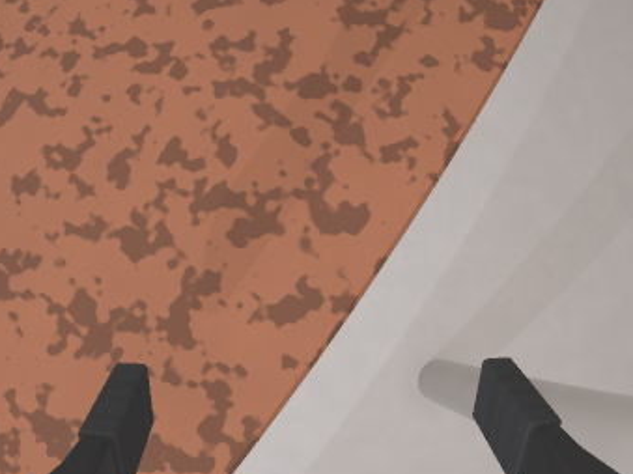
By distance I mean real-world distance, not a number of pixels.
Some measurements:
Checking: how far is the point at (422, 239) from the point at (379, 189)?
0.952 meters
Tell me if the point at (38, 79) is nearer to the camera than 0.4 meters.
yep
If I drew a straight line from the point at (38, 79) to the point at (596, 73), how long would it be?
1.393 meters
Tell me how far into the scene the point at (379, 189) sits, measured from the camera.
0.179 meters
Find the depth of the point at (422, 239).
1.108 meters
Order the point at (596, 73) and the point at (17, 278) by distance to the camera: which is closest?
the point at (17, 278)
